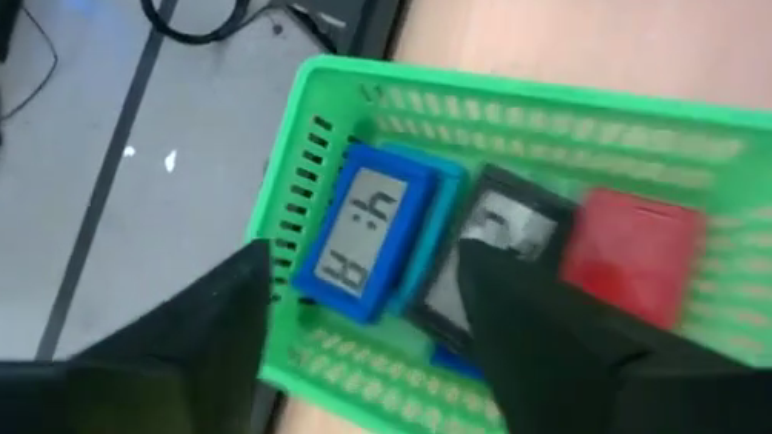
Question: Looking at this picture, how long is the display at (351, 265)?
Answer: It's 2.4 in long.

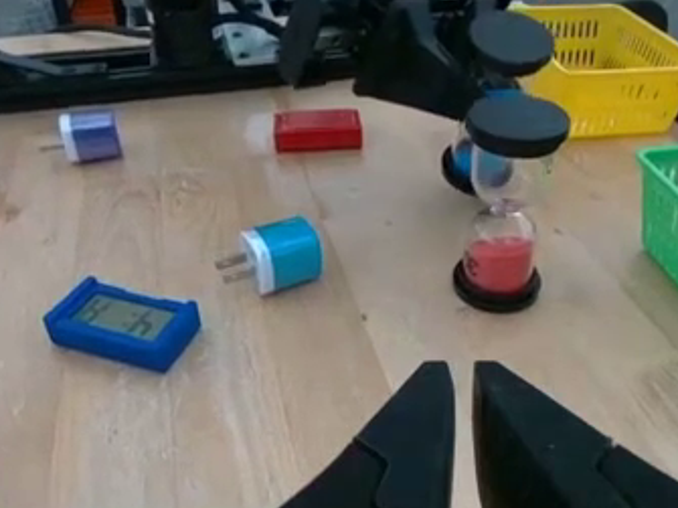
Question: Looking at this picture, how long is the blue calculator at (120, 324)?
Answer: It's 2.6 in long.

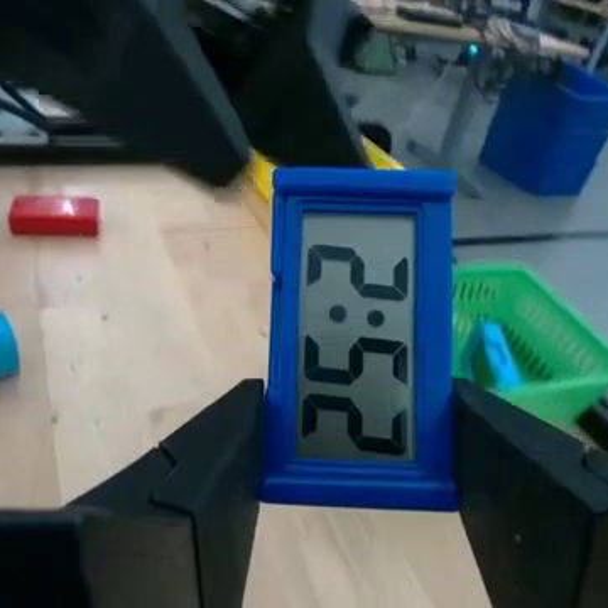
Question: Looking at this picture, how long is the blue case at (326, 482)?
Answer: It's 2.4 in long.

